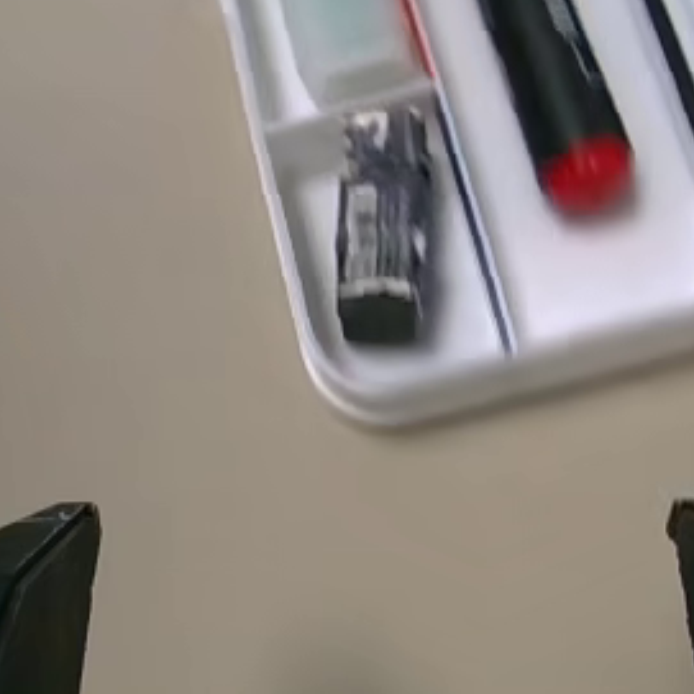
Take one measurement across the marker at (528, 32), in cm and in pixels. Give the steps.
True size ≈ 1.6 cm
Endpoints: (495, 45), (575, 16)
Size in the image = √((575 - 495)² + (45 - 16)²) = 85 px
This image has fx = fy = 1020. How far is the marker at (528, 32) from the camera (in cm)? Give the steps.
Distance = focal length · true size / size in the image = 1020 · 1.6 / 85 = 19.2 cm
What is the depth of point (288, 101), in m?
0.217
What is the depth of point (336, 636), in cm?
18.4
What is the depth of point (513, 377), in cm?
18.9
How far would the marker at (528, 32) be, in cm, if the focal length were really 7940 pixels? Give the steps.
Distance = focal length · true size / size in the image = 7940 · 1.6 / 85 = 149.5 cm
